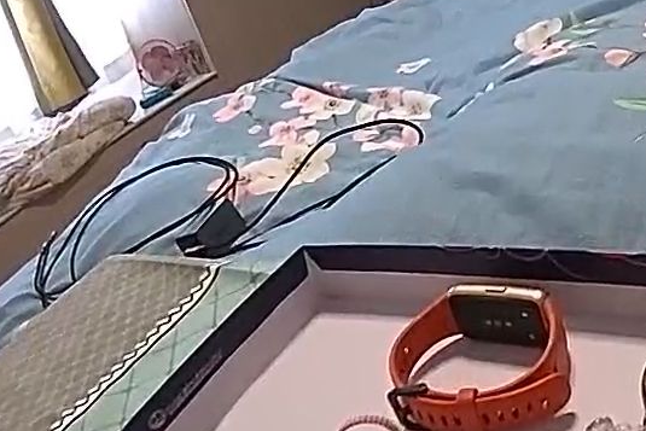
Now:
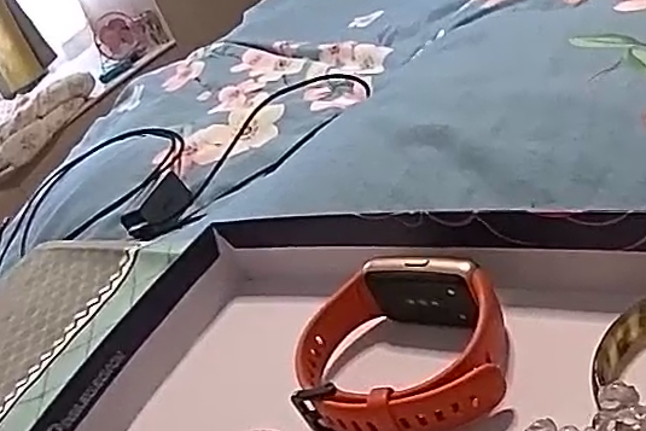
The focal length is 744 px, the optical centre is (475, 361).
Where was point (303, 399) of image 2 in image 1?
[397, 395]
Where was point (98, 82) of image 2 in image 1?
[138, 107]
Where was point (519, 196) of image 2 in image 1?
[565, 241]
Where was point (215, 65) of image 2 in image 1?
[266, 100]
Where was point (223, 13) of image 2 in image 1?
[266, 49]
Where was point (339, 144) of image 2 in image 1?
[398, 183]
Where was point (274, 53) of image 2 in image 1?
[324, 93]
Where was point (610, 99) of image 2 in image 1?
out of view
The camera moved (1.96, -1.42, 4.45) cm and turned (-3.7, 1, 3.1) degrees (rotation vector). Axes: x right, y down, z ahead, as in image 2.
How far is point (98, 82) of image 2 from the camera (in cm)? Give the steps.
Match in image 1: (138, 107)
Lens distortion: too large to triangulate
Depth by eye ≈ 210.6 cm
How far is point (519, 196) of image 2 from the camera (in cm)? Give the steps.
Match in image 1: (565, 241)
Lens distortion: small
With the camera's turn undone = (565, 241) rotated by (3.7, -1, -3.1) degrees = (545, 187)
Shift in x = 545 − 519 = 26 px
Pixels from centre = 545 − 475 = 70 px
Depth = (focal length × move right − pixels from centre × move ahead) ÷ shift = (744 × 1.96 − 70 × 4.45) ÷ 26 = (1458.24 − 311.5) ÷ 26 = 1146.74 ÷ 26 = 44.1 cm
